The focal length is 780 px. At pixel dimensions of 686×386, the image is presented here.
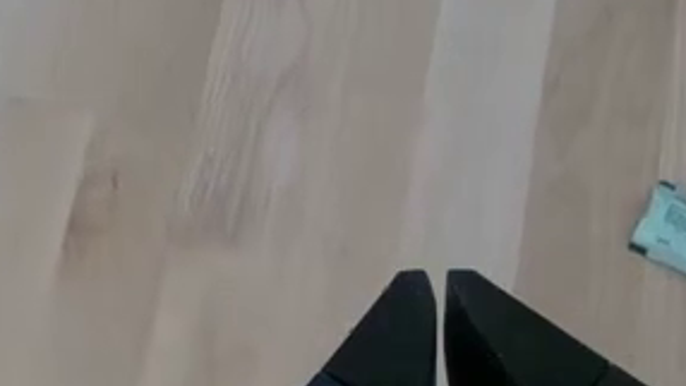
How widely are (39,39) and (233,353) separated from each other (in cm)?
16.8

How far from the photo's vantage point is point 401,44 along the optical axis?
12.63 inches

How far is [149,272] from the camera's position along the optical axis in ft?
1.061

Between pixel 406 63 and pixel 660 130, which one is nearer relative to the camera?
pixel 660 130

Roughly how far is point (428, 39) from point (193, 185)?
0.378 ft

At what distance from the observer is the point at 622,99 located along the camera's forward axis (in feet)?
0.987

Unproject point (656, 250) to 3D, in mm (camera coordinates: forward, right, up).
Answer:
(287, 117, -21)

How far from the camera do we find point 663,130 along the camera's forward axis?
296 mm

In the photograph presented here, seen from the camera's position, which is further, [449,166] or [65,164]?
[65,164]

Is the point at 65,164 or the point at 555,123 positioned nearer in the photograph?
the point at 555,123

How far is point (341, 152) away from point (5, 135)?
0.152 m

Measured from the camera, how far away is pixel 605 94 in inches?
11.90

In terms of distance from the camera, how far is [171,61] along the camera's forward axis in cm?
33.8

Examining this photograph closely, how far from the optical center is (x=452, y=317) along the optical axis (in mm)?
98

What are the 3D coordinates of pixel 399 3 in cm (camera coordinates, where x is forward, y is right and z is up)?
(32.4, 2.4, 8.0)

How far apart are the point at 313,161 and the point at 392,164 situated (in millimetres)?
33

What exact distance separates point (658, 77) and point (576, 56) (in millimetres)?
32

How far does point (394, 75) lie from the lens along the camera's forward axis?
0.319m

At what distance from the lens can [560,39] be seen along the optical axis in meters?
0.309

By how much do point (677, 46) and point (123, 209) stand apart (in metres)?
0.235

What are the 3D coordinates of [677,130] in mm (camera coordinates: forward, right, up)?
(295, 129, 24)
